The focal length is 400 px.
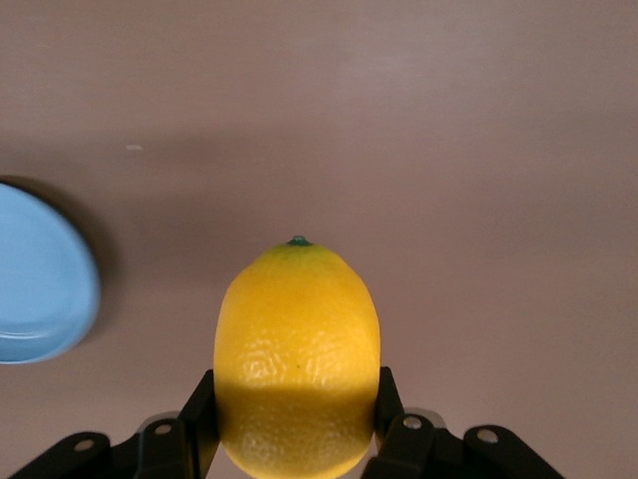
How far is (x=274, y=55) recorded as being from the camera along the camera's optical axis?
354mm

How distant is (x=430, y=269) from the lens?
0.431 meters

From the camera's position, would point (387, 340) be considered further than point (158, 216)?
Yes

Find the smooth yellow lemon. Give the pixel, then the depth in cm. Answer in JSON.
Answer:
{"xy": [297, 365], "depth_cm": 11.9}

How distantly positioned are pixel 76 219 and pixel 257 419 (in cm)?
36.3

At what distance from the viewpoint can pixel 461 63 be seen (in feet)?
1.185

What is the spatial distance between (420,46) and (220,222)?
251 millimetres

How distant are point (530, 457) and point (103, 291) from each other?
434 millimetres

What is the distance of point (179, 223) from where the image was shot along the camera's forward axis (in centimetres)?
40.4

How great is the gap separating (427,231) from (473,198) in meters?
0.056

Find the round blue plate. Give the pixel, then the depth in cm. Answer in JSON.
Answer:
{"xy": [38, 273], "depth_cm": 40.5}

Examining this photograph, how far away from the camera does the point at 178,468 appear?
0.090 meters

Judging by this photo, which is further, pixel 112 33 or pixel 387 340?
pixel 387 340

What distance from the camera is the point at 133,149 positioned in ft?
1.238

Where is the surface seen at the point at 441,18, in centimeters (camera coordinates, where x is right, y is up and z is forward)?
(10.7, 19.5, 34.8)

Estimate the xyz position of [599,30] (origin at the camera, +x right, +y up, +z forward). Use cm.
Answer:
(25.3, 18.9, 35.6)

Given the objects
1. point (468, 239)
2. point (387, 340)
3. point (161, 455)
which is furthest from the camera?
point (387, 340)

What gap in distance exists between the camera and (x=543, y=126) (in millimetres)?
383

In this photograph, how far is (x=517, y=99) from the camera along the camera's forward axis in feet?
1.225
